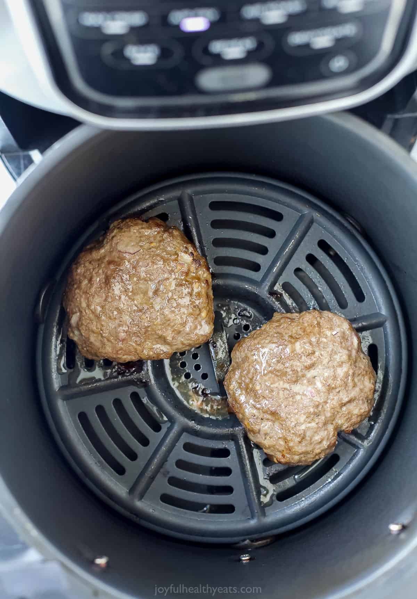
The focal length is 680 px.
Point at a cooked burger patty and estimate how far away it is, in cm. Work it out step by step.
Location: (300, 385)
Opposite edges: (264, 450), (338, 316)
Apparent size = √((338 - 264)² + (450 - 316)²) = 153 px
Actual size ≈ 8.1 cm
Distance = focal length · actual size / apparent size = 680 · 8.1 / 153 = 36.0 cm
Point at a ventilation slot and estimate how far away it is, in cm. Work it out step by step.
Location: (247, 209)
Opposite edges: (210, 203), (283, 216)
Apparent size = √((283 - 210)² + (216 - 203)²) = 74 px
Actual size ≈ 4.5 cm
Distance = focal length · actual size / apparent size = 680 · 4.5 / 74 = 41.4 cm
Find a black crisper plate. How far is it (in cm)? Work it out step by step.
Location: (181, 396)
Opposite edges: (133, 518), (319, 204)
Apparent size = √((319 - 133)² + (518 - 204)²) = 365 px
Actual size ≈ 21.0 cm
Distance = focal length · actual size / apparent size = 680 · 21.0 / 365 = 39.1 cm
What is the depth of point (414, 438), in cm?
35.7
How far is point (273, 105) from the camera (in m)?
0.283
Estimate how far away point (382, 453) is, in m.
0.378
